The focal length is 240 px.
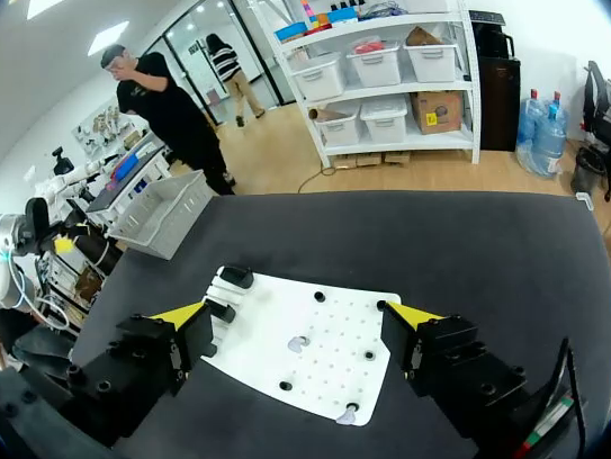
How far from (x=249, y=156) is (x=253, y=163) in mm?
228

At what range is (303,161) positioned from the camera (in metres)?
2.031

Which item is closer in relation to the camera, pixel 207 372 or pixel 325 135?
pixel 207 372

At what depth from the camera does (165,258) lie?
48.2 cm

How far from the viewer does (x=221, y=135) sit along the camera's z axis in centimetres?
354.9

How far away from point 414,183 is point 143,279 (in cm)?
148.9

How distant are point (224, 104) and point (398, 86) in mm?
3697

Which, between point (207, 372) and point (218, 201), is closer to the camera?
point (207, 372)

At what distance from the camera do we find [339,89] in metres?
1.250

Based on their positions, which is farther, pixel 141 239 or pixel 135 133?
pixel 135 133

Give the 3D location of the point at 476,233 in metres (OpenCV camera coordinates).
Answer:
(0.235, 0.007, 0.267)

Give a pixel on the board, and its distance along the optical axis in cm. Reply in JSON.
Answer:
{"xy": [319, 356], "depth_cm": 24.5}

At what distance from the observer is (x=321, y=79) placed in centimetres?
120.7

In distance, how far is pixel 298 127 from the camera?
2564 millimetres

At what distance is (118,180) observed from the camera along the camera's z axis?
1.589 metres

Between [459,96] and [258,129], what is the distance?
256.5 cm

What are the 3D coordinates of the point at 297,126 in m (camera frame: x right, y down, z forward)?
(-0.092, -1.205, 2.609)

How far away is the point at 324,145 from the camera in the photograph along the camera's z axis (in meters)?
1.734
